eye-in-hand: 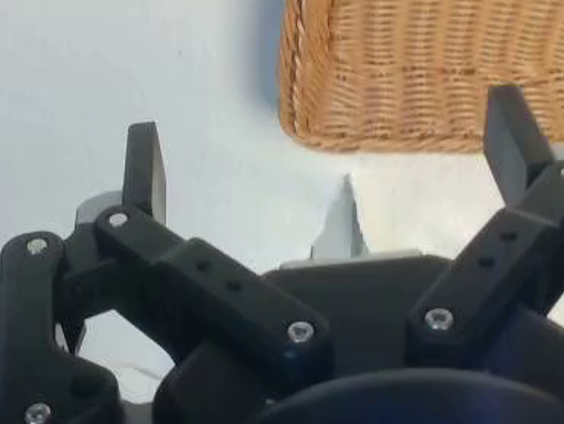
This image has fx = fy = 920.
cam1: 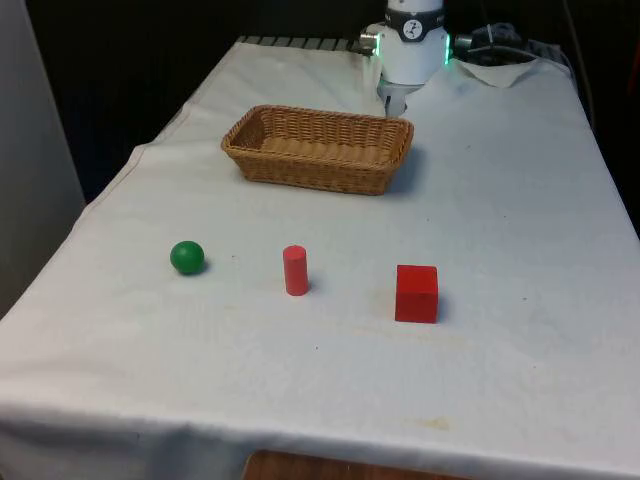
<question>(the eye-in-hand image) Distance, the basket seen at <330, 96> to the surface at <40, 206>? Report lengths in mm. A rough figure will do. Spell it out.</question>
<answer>Two hundred fifty millimetres</answer>
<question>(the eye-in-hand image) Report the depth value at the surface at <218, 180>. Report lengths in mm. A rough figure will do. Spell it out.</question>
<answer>Seven hundred millimetres</answer>
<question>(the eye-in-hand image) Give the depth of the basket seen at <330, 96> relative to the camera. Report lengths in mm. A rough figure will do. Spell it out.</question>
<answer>Six hundred seventeen millimetres</answer>
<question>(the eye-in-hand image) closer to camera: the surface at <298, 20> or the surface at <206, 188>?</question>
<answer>The surface at <298, 20></answer>
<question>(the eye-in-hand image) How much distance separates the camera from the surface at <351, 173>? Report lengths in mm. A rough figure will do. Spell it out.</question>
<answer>Six hundred ninety-nine millimetres</answer>
